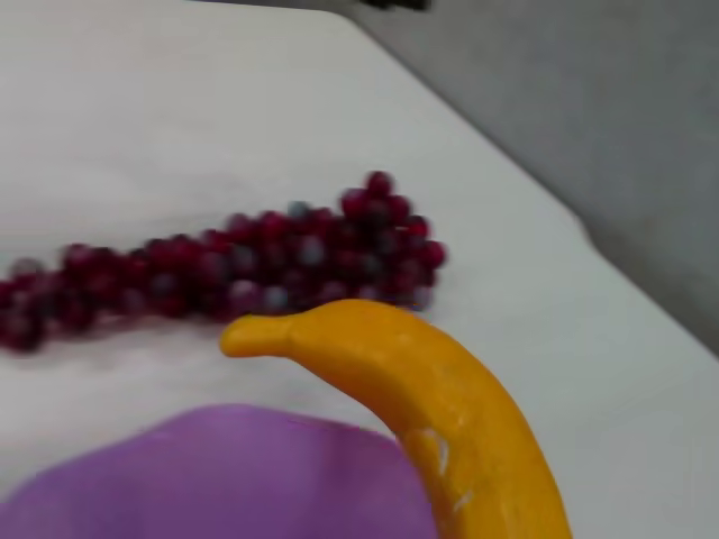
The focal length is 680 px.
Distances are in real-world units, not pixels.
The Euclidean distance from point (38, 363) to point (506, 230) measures 0.353 metres.
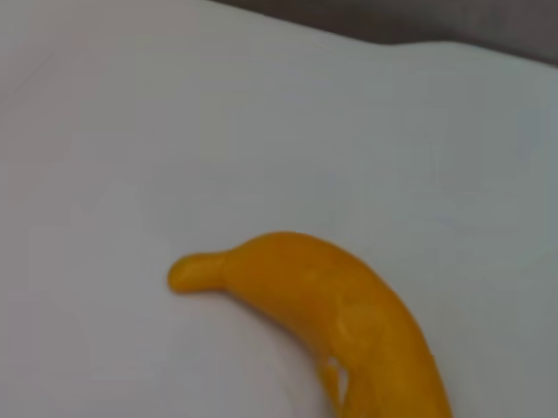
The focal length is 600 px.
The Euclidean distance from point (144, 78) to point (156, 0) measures 0.088 metres.
